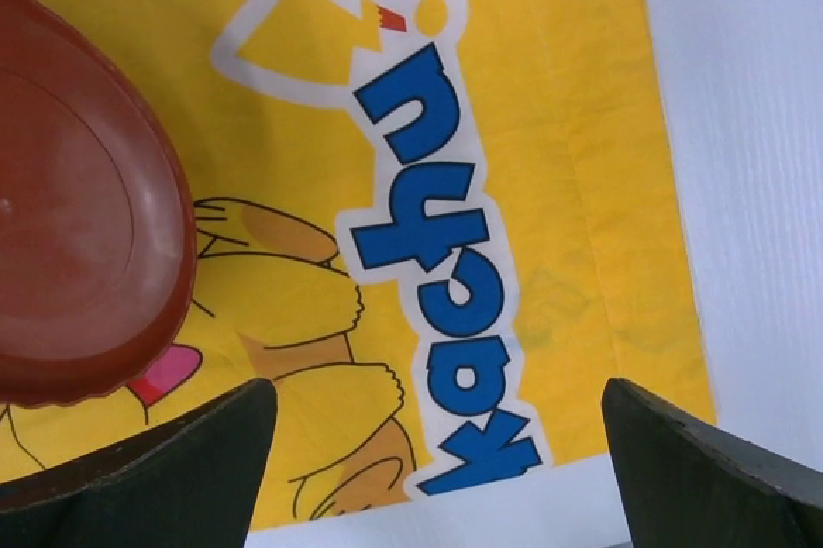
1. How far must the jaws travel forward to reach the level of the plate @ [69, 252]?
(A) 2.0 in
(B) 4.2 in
B
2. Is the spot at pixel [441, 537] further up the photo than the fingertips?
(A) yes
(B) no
B
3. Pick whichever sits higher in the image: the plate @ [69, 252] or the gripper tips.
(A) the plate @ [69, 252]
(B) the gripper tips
A
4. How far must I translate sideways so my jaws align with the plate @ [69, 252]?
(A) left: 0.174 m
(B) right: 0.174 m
A
